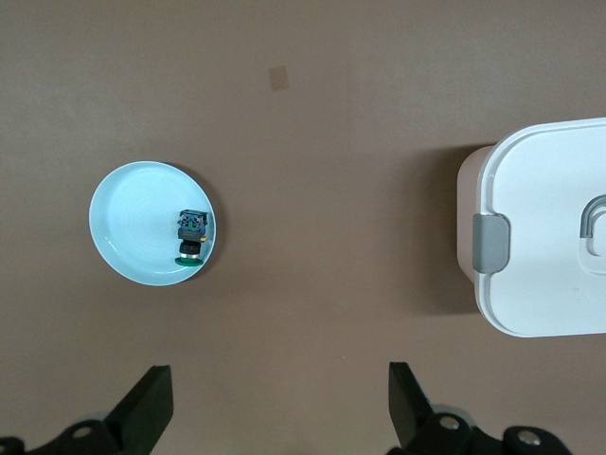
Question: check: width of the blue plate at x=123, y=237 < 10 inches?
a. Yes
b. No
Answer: a. Yes

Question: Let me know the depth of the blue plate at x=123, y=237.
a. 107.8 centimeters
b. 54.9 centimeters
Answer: b. 54.9 centimeters

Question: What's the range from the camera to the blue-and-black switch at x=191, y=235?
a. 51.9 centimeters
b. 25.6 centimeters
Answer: a. 51.9 centimeters

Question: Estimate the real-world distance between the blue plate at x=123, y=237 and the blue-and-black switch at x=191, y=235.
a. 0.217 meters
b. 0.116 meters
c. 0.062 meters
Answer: b. 0.116 meters

